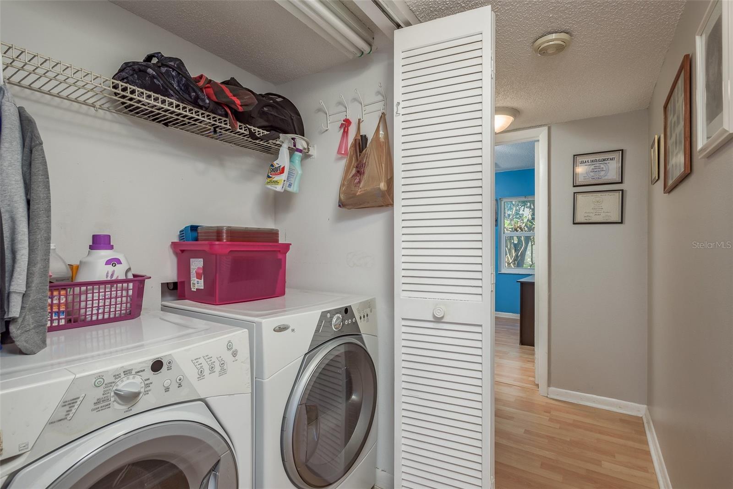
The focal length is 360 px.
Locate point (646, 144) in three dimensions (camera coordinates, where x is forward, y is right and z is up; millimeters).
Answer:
(2471, 1931, 689)

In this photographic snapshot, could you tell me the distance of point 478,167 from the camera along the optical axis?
139 centimetres

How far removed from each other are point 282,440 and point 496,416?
179 cm

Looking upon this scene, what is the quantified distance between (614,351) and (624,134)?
156 centimetres

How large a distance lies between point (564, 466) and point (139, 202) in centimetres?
248

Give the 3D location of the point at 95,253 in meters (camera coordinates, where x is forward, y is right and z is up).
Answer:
(1.25, -0.95, -0.03)

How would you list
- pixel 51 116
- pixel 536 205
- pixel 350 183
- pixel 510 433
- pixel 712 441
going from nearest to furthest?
pixel 712 441, pixel 51 116, pixel 350 183, pixel 510 433, pixel 536 205

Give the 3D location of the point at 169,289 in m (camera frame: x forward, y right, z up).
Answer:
(1.68, -0.92, -0.21)

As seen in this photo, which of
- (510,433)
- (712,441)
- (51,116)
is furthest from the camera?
(510,433)

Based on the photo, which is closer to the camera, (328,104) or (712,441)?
(712,441)

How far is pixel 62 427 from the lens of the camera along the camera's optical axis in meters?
0.70

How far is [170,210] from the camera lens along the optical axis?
5.43 ft

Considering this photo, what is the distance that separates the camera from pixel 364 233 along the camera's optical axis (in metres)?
1.85

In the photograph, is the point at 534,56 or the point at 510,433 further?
the point at 510,433

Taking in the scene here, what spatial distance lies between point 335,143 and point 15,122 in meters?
1.29

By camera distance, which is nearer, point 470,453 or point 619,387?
point 470,453

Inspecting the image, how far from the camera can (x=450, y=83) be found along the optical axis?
1.44 meters

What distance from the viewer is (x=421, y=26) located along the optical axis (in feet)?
4.88

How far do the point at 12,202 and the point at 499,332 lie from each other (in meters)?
4.89

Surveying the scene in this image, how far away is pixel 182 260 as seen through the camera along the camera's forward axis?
1.63 metres

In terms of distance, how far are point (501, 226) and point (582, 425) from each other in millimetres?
3955

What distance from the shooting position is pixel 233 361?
1.05 metres

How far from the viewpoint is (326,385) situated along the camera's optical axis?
139 centimetres
